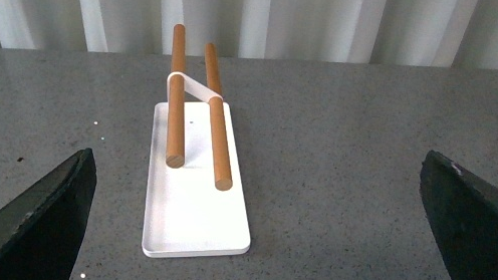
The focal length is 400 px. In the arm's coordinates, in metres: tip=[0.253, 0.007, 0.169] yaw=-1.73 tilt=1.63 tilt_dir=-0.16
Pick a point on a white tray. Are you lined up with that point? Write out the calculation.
White tray: at (196, 228)
Where the gripper would land if lowered straight down: below the image
Offset right in the image ≈ -0.023 m
Offset up in the image ≈ 0.216 m
Image right, in the arm's axes = (cos(yaw), sin(yaw)) = (cos(-1.73), sin(-1.73)) = (-0.159, -0.987)
Image up, in the arm's axes = (-sin(yaw), cos(yaw)) = (0.987, -0.159)
Move = offset right × image right + offset up × image up = -0.023 × (-0.159, -0.987) + 0.216 × (0.987, -0.159) = (0.217, -0.012) m
New position = tip + move = (0.253, 0.007) + (0.217, -0.012) = (0.470, -0.005) m
Length of the move = √(0.217² + (-0.012)²) = 0.217 m
Lined up (within 0.02 m)? 0.217 ≥ 0.02, so no
